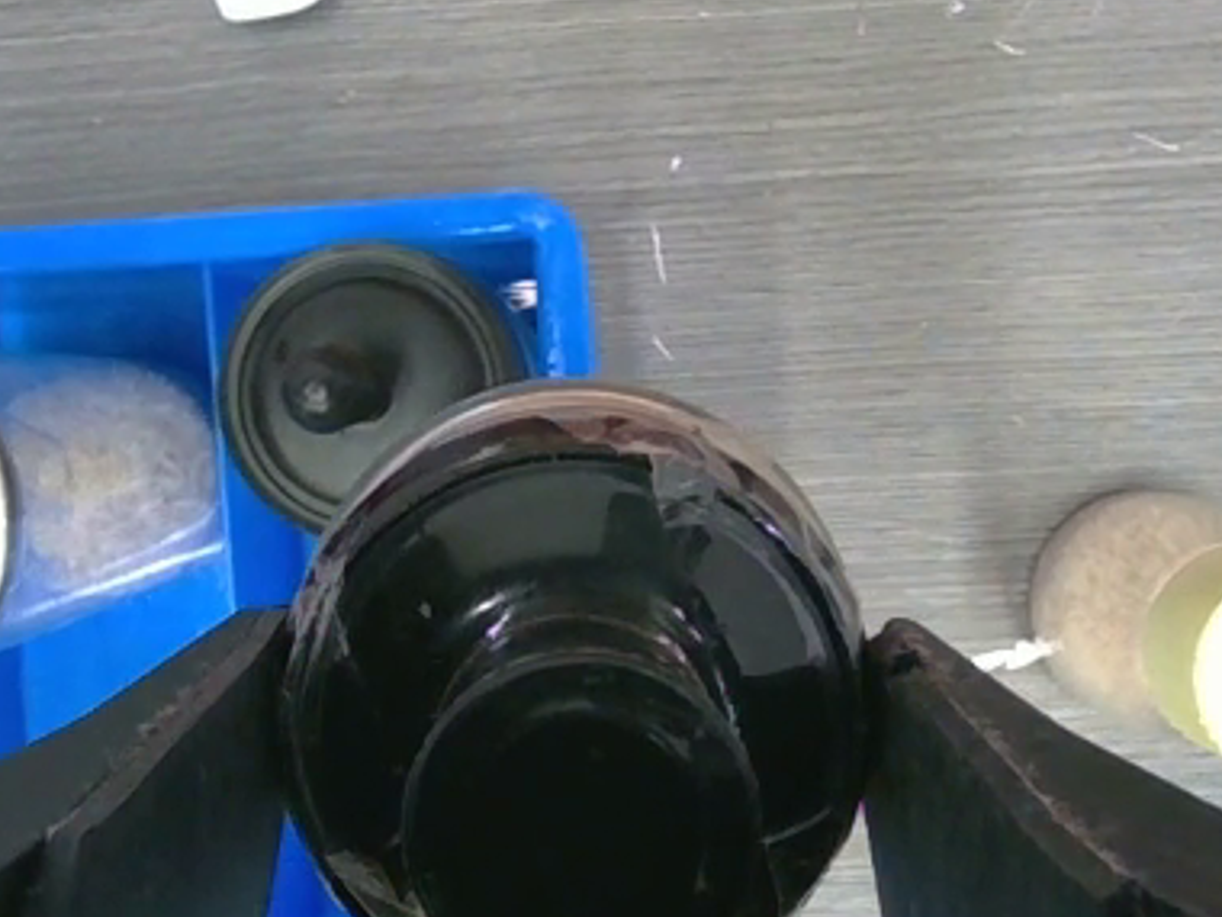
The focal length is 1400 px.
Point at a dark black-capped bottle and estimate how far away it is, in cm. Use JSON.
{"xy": [580, 728], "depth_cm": 10.6}
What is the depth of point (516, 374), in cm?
28.0
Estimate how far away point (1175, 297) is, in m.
0.381
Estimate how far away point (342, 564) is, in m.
0.130
